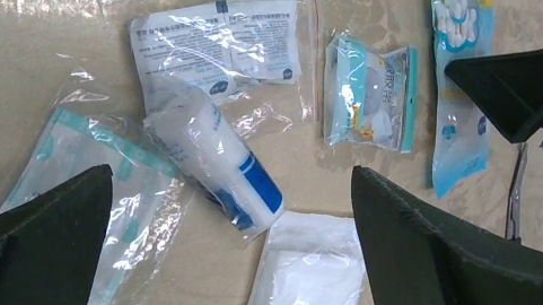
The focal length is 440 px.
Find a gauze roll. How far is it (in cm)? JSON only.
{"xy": [191, 129], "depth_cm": 19.4}
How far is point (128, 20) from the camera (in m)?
0.211
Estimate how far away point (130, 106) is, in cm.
21.4
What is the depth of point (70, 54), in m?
0.198
